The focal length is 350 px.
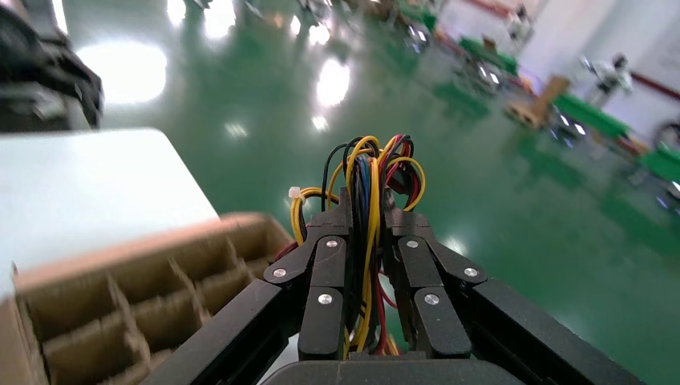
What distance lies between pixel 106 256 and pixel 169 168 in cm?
62.4

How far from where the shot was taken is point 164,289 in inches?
23.17

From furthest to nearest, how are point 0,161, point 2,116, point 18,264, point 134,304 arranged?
point 2,116
point 0,161
point 18,264
point 134,304

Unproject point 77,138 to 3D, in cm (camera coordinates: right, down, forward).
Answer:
(-80.7, -17.7, 105.5)

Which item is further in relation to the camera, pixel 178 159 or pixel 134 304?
pixel 178 159

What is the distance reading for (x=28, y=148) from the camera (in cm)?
96.9

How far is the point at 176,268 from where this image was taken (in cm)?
54.8

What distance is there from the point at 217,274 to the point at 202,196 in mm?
462

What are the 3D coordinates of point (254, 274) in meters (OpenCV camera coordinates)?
(-0.150, 0.133, 0.595)

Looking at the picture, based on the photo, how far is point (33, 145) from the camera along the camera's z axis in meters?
0.981

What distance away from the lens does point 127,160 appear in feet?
3.451

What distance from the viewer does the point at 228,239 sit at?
620 millimetres

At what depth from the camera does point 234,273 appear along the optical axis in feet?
1.901

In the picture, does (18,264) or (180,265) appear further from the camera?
(18,264)

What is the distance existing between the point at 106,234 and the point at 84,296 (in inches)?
16.61

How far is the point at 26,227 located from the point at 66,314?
1.569 ft

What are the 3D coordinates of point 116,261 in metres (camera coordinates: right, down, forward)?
(-0.329, 0.095, 0.505)

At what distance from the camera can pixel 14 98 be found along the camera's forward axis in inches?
60.73

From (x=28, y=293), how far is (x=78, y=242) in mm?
425

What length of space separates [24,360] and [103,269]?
0.440 ft

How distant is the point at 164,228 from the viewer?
912mm

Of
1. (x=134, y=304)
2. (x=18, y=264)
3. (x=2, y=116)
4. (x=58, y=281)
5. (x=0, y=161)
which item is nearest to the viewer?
(x=58, y=281)

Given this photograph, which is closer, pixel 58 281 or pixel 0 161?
pixel 58 281
